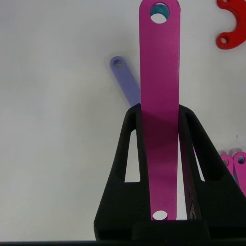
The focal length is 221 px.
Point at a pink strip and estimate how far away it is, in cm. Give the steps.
Location: (160, 102)
Opposite edges: (141, 109), (178, 110)
Apparent span = sqrt((178 - 141)^2 + (110 - 109)^2) = 37 px
Actual span: about 2.0 cm
Distance = focal length * actual span / apparent span = 221 * 2.0 / 37 = 11.9 cm
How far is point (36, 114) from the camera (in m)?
0.239
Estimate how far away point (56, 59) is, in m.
0.246
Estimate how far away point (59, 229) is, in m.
0.234
